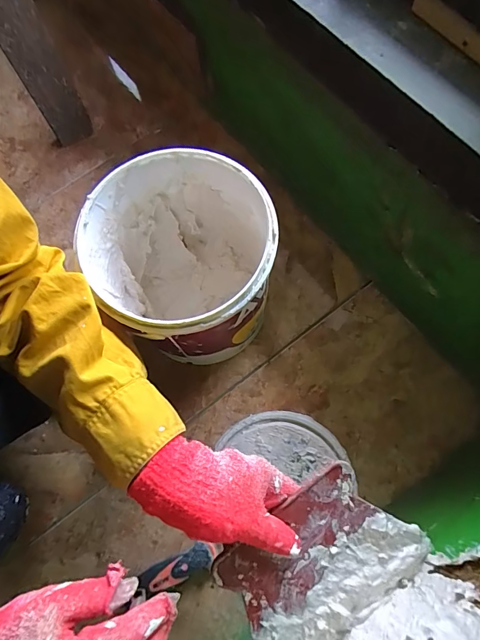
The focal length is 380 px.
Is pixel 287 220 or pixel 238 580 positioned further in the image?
pixel 287 220

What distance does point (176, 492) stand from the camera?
26.8 centimetres

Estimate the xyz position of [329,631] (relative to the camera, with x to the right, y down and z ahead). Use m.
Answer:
(0.072, 0.252, 0.308)

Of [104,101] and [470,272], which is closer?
[470,272]

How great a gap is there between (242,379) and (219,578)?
0.234 meters

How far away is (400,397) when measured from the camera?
0.477 m

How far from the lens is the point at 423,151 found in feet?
1.159

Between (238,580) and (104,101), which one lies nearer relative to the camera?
(238,580)

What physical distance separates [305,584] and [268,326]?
0.953ft

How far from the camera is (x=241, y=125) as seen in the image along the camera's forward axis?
0.572 m

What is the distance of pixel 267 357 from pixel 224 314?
19.3cm

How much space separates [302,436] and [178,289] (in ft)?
0.820

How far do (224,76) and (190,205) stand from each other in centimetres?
22.1

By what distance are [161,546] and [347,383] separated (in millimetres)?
295

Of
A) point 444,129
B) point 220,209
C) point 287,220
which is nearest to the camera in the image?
point 444,129

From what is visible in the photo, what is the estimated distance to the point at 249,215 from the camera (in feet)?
1.369

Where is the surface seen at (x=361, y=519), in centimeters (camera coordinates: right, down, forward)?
(10.1, 16.6, 31.6)

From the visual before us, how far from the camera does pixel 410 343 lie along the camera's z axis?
0.495 metres

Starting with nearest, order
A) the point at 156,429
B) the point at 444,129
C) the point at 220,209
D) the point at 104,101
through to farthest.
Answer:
the point at 156,429, the point at 444,129, the point at 220,209, the point at 104,101

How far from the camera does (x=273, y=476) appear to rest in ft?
0.991

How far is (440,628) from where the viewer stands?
0.834ft

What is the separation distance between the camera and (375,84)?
1.155 ft

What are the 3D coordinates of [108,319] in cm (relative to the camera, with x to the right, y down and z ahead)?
(-11.5, 0.0, 33.3)
